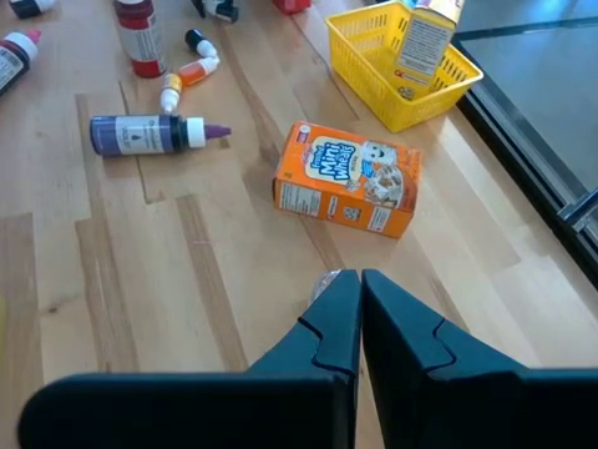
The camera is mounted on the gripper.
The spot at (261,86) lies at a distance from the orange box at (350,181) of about 185 mm.
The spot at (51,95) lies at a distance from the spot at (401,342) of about 468 mm.
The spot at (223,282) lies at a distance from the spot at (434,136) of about 277 mm.
